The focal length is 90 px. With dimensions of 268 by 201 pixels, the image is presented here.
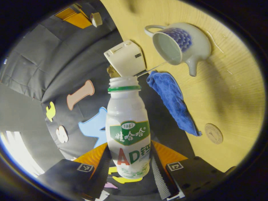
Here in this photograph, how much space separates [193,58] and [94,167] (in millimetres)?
191

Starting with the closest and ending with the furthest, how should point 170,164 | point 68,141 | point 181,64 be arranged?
point 170,164 → point 181,64 → point 68,141

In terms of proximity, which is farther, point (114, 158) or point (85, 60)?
point (85, 60)

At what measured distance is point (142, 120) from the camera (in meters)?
0.100

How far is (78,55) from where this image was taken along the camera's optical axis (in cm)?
50.1

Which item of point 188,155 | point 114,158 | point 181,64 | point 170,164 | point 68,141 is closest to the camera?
point 170,164

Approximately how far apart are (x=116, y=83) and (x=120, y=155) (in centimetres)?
10.1

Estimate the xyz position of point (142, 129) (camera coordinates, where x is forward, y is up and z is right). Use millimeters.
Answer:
(99, -38, 9)

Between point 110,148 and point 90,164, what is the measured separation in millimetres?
42

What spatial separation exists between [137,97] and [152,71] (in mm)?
366

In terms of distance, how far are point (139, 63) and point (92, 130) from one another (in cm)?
61.7

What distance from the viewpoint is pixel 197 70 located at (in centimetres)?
16.1

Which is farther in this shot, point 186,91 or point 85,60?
point 85,60

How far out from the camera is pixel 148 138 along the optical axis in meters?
0.107

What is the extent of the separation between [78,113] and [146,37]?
72.4 cm

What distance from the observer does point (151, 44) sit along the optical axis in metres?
0.259

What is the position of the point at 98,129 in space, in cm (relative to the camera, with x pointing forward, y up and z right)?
(60.2, -23.9, -25.8)

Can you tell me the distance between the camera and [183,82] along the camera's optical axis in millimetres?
259

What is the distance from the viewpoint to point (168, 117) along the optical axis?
55.4 centimetres

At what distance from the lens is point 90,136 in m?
0.612

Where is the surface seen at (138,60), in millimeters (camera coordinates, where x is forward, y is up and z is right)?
(428, 232, 22)

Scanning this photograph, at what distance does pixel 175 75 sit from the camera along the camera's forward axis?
0.278 metres

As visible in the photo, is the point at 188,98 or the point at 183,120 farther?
the point at 183,120
